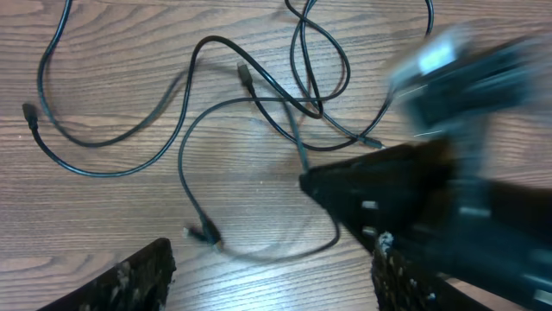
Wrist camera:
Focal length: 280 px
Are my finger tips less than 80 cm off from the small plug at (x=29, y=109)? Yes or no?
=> yes
